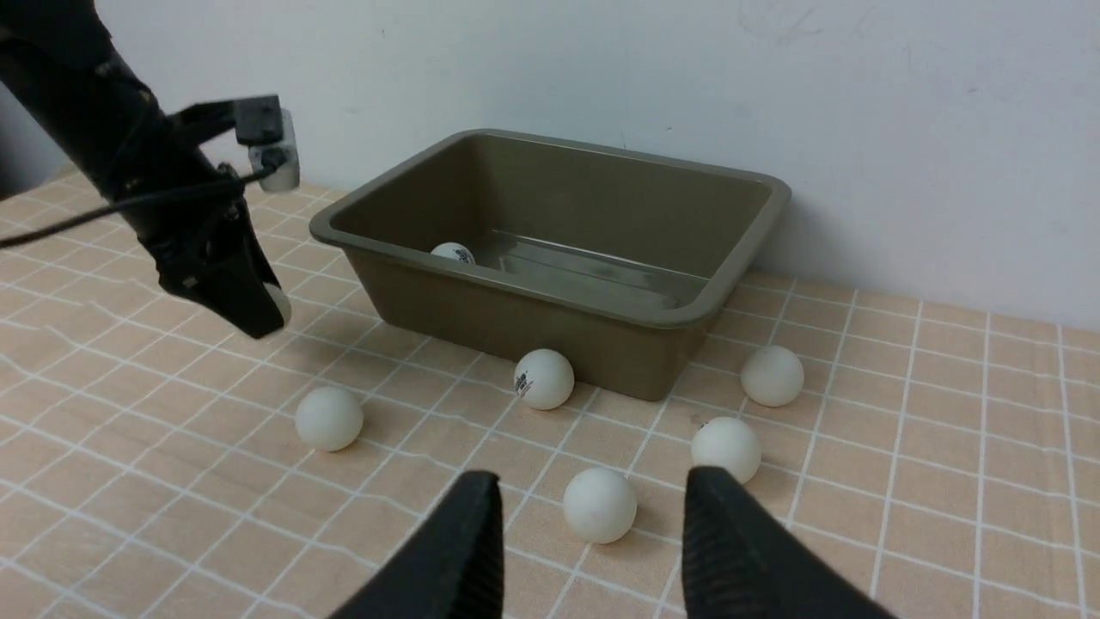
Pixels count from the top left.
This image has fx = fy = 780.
The scene depth at the ball seen at (601, 499) is 41.4 centimeters.
Side to side, the width of the ball seen at (601, 499) is about 4.0 centimeters.
